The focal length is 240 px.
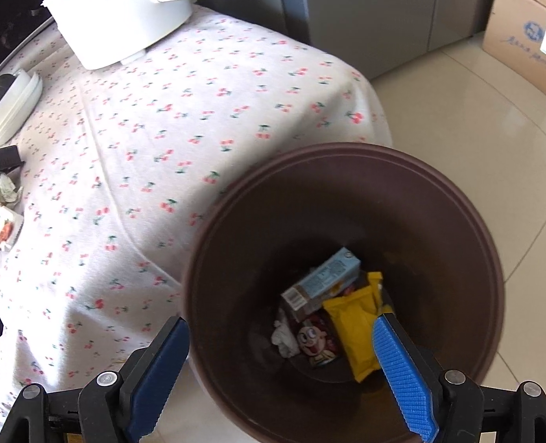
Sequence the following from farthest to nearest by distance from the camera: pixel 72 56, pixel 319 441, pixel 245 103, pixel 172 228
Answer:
pixel 72 56 > pixel 245 103 > pixel 172 228 > pixel 319 441

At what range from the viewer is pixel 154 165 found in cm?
23.9

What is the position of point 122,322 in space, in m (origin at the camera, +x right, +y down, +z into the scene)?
(-0.153, 0.099, 0.243)

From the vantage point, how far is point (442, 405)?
0.057 metres

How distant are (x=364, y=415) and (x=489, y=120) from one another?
71.4cm

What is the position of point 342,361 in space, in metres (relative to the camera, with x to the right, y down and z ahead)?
(0.106, 0.213, 0.387)

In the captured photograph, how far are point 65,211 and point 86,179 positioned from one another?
0.041 m

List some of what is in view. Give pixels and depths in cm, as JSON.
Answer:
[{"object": "bin", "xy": [244, 249], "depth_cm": 28.6}, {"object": "yellow wrapper", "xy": [356, 319], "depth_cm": 36.3}, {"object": "carton", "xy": [322, 284], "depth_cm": 38.3}]

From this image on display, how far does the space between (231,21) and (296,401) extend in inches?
20.87

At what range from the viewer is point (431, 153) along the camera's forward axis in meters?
0.510

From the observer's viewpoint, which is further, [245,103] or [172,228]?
[245,103]

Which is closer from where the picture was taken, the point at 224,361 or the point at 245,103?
the point at 224,361

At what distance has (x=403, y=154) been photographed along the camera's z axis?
234mm

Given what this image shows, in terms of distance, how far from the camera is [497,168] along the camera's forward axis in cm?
47.3

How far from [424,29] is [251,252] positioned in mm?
726

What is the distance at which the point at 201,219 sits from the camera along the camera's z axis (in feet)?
0.775

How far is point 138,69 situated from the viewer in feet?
1.149

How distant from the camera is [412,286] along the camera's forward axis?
0.330 meters
